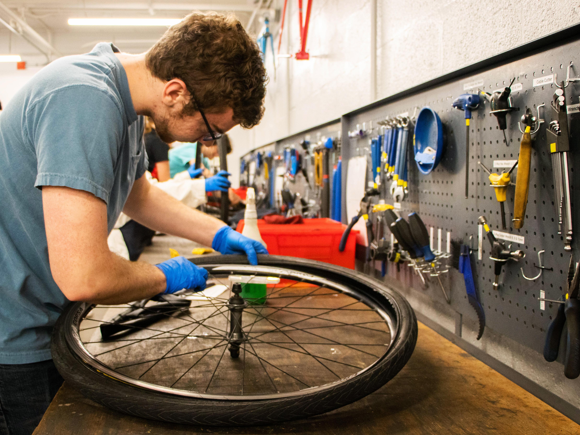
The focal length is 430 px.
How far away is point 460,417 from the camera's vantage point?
759mm

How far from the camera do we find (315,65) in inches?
141

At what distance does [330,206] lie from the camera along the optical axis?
2.27 m

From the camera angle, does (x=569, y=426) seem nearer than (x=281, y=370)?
Yes

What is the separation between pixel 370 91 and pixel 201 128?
137cm

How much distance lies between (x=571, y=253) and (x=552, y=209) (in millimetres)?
88

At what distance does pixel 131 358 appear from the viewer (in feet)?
3.30

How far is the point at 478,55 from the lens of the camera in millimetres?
1269

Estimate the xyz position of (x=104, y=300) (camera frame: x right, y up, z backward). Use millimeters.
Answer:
(-353, -158, -789)

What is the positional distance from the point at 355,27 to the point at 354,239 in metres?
1.41

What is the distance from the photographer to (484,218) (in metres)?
1.02

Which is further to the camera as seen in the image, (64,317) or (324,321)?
(324,321)

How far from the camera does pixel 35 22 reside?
8.70 meters

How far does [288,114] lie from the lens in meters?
4.84

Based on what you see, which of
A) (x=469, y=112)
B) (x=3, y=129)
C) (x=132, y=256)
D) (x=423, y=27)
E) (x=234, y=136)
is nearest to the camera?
(x=3, y=129)

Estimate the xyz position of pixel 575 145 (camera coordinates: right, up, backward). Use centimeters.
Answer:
(49, 12, -77)

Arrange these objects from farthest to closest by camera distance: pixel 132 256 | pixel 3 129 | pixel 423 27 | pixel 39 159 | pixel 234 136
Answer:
pixel 234 136 → pixel 132 256 → pixel 423 27 → pixel 3 129 → pixel 39 159

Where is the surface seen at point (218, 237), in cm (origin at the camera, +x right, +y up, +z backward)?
(-23, -7, -137)

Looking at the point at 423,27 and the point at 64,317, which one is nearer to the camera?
the point at 64,317

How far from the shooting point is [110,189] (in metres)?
0.75

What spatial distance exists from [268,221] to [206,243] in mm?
571

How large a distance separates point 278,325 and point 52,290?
2.05 feet

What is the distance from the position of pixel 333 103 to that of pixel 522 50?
225cm
